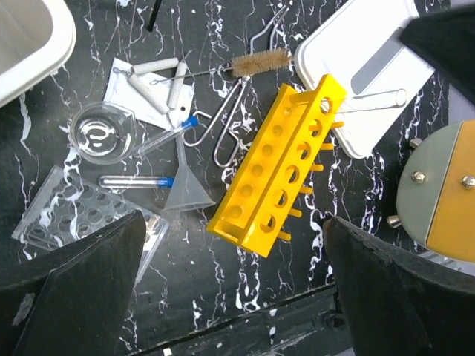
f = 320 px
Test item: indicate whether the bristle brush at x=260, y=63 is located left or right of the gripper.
For the bristle brush at x=260, y=63, it's right.
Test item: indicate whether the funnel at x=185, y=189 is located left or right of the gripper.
For the funnel at x=185, y=189, it's left.
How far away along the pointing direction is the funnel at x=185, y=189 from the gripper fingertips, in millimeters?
Still 150 mm.
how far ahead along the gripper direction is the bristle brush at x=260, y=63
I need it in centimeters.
Around 30.4 cm to go.
